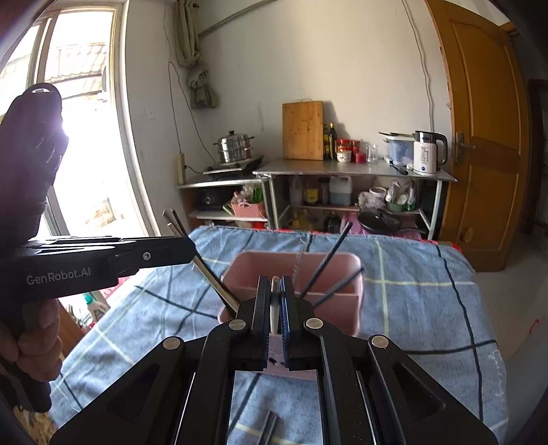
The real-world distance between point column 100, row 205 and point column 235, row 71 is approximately 3.44 m.
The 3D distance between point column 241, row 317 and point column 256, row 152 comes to 1.71 m.
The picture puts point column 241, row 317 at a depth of 0.09 m.
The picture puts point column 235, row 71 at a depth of 1.36 m.
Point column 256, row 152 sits 1.66 m from the camera.
